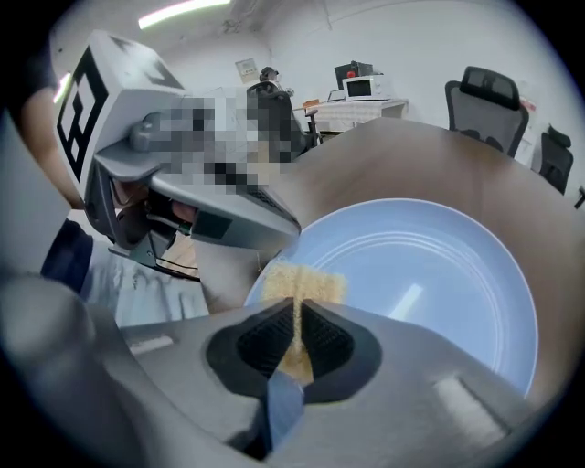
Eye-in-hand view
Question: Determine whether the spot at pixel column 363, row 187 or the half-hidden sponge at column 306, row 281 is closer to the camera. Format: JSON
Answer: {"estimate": "half-hidden sponge at column 306, row 281"}

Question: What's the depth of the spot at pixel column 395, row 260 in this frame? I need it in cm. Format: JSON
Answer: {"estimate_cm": 11.4}

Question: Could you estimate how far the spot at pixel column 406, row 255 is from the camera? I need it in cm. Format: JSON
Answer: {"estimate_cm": 11.1}

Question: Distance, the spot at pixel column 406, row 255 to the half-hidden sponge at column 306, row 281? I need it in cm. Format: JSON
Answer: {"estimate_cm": 9.9}

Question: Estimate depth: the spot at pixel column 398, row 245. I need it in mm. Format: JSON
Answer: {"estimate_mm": 116}

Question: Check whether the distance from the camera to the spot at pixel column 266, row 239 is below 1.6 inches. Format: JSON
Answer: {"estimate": false}

